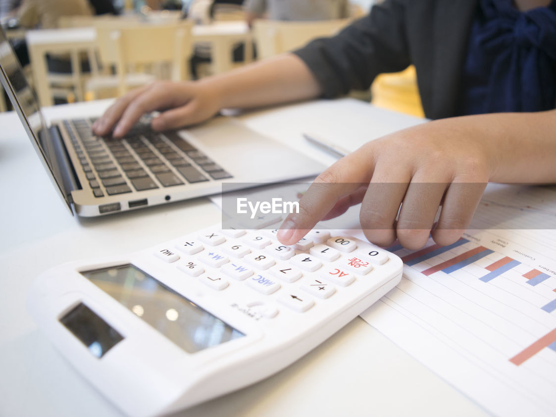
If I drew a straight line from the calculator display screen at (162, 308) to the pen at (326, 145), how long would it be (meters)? approx. 0.234m
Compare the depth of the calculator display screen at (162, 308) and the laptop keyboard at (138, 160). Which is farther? the laptop keyboard
